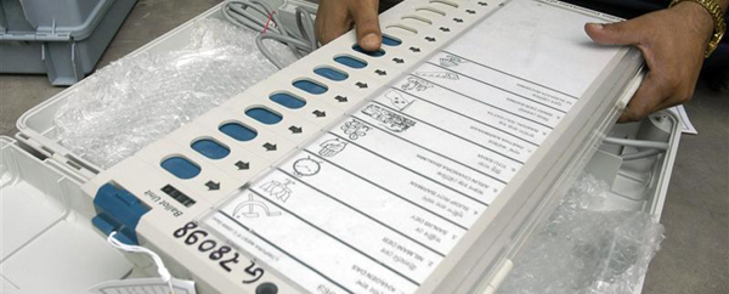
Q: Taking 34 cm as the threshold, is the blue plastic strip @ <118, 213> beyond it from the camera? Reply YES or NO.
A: YES
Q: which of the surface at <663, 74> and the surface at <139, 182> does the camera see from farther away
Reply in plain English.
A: The surface at <663, 74>, it's more distant.
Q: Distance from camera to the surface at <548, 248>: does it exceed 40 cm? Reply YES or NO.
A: YES
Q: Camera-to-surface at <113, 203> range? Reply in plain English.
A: I'd say 63.8 cm.
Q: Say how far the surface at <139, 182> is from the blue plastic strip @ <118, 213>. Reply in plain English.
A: Approximately 3.3 cm.
